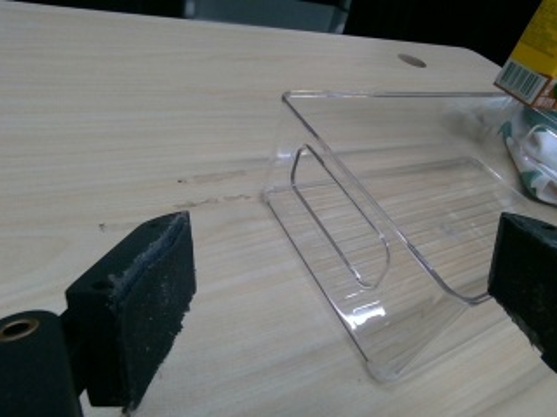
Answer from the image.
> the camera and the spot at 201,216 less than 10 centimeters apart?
nope
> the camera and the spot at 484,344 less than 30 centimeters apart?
yep
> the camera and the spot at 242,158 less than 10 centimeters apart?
nope
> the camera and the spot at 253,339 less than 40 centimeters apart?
yep
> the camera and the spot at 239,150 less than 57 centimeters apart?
yep
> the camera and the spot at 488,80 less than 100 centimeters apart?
yep
